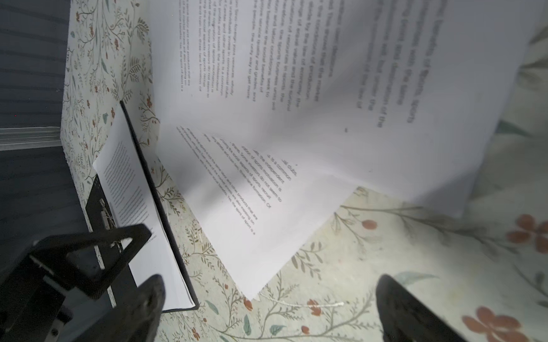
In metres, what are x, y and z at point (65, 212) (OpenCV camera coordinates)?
(-0.673, 0.126, 0.677)

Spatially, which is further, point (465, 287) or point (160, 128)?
point (160, 128)

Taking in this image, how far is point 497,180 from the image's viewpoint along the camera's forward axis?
0.292 feet

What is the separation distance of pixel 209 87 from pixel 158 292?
0.513 feet

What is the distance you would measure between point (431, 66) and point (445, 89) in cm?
1.1

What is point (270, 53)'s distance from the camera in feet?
0.474

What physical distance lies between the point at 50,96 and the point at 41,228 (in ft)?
1.206

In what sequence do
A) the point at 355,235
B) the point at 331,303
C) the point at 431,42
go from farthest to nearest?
the point at 331,303 > the point at 355,235 > the point at 431,42

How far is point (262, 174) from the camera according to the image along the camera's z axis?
0.556 feet

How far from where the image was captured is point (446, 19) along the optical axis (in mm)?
89

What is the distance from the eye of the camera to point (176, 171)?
0.830ft

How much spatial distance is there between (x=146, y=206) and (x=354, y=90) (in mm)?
328

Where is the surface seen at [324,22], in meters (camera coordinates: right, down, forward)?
(0.029, -0.079, 0.119)

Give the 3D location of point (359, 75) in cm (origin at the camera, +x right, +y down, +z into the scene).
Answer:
(4.6, -4.8, 11.3)

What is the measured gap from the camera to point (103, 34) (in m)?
0.322

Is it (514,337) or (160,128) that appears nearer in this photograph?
(514,337)

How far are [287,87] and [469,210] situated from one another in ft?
0.374

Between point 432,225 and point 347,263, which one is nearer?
point 432,225

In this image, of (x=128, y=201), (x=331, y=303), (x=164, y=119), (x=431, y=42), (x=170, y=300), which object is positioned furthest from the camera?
(x=128, y=201)

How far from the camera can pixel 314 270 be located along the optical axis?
15.5cm

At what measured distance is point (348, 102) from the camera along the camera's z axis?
0.119 metres

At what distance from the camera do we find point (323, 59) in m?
0.123

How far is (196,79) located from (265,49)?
8.6 centimetres
